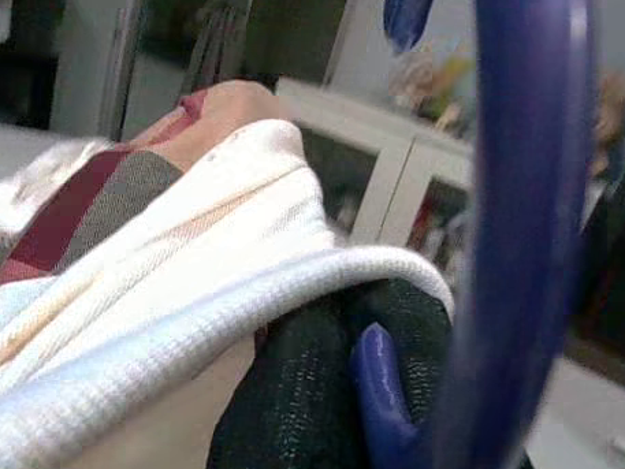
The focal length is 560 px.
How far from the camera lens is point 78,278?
9.8 centimetres

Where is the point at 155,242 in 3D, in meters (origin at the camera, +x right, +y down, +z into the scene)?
(-0.030, 0.002, 0.106)

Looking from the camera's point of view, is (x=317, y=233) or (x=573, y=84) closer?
(x=573, y=84)

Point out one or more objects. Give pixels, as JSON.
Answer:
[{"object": "blue hanger", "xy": [506, 194]}]

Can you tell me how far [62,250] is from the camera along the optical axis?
0.124m

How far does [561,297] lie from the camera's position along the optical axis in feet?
0.162

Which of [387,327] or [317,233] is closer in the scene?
[387,327]

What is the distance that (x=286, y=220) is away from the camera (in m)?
0.115

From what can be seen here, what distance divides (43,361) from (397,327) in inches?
2.18

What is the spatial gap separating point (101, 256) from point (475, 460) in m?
0.076

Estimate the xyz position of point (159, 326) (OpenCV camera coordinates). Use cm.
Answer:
(-2.0, 1.2, 7.0)

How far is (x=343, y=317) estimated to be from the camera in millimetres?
76

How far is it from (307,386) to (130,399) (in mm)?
21

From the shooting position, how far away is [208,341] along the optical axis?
2.74 inches

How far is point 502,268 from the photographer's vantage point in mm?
49

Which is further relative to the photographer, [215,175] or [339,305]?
[215,175]

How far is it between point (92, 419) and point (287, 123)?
0.103 meters

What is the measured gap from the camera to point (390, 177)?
1.186m
